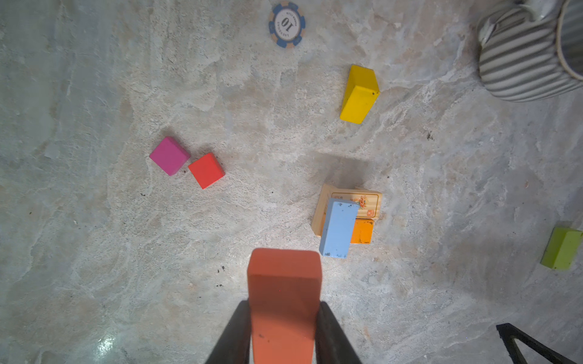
1. Can you confirm whether the blue brick seen at (x=338, y=228) is wider than 3 in?
(1) Yes
(2) No
(2)
2. quick depth q: does the orange brick seen at (x=362, y=231) need to go farther from the cam or closer to the cam to get to the orange-red brick seen at (x=284, y=284)?
(1) farther
(2) closer
(2)
3. To end up at the poker chip, does the orange-red brick seen at (x=284, y=284) have to move farther from the camera or closer to it?
(1) farther
(2) closer
(1)
4. In the wrist camera's frame, what's the left/right, up/down and forward/back translation from the blue brick seen at (x=338, y=228) to the orange brick seen at (x=362, y=231)?
(1) right by 1.4 in / down by 0.3 in / forward by 0.8 in
(2) left by 1.4 in / down by 0.3 in / forward by 0.8 in
(1)
5. Picture-wise, does getting the poker chip to the orange brick seen at (x=362, y=231) require moving it down or up?
(1) down
(2) up
(1)
6. In the displayed image, does the poker chip lie down or up relative to the orange-red brick seen at (x=284, y=284)?
(1) down
(2) up
(2)
